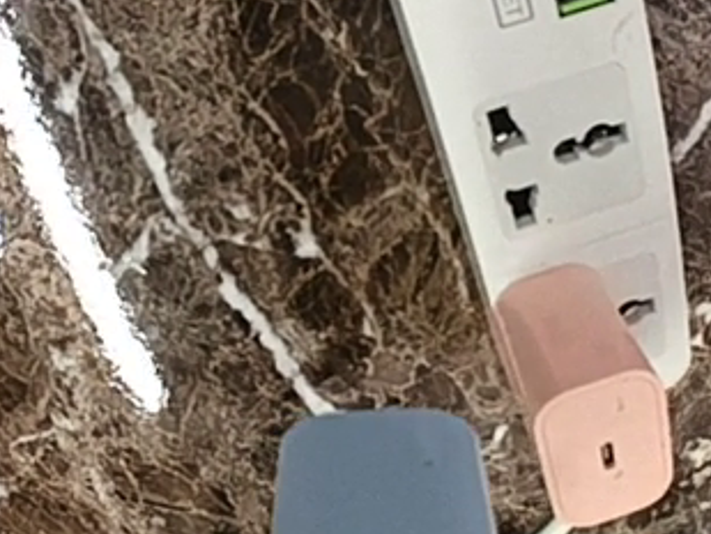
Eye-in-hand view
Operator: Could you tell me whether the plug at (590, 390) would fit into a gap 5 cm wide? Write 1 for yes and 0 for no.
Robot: 1
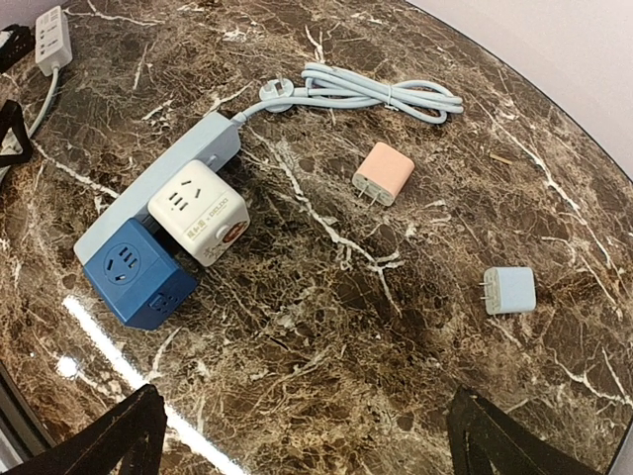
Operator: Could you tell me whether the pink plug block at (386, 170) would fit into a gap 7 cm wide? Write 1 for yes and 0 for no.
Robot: 1
